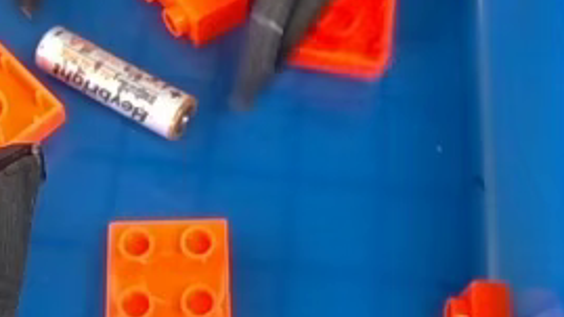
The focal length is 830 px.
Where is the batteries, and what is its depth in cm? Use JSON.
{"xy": [114, 78], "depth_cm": 22.4}
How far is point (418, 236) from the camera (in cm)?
21.8
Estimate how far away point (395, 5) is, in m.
0.253
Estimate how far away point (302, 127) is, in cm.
23.4
